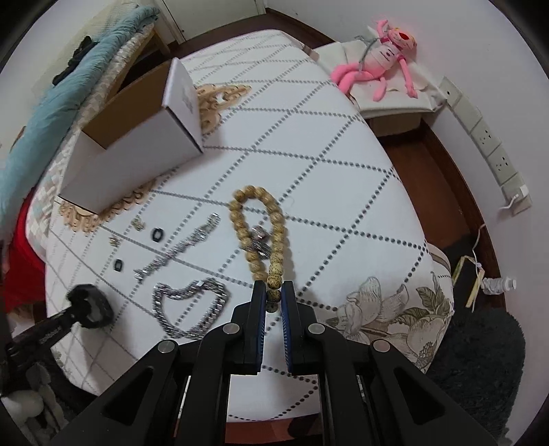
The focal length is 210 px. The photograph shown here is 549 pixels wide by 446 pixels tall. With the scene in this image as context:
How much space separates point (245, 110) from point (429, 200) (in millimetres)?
664

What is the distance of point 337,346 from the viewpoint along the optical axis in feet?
0.209

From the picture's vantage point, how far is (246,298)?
0.152m

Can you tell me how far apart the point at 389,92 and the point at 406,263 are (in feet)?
2.099

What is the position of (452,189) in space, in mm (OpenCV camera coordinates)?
(644, -157, 546)

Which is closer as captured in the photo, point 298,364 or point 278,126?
point 298,364

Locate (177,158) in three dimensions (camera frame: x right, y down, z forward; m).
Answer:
(-0.096, -0.076, 0.190)

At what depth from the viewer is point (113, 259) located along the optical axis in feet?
0.615

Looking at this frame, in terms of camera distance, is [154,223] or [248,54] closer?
[154,223]

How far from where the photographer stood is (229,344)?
69 mm

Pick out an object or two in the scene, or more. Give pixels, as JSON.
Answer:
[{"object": "pink plush toy", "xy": [380, 62]}, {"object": "tan bead bracelet", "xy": [257, 223]}]

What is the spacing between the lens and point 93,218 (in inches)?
8.44

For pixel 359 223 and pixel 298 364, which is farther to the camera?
pixel 359 223

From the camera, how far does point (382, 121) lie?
50.8 centimetres

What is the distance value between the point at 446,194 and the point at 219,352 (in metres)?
0.818

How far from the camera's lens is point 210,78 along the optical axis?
0.798 ft

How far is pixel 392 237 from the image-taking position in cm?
14.2

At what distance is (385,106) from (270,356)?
2.074 feet
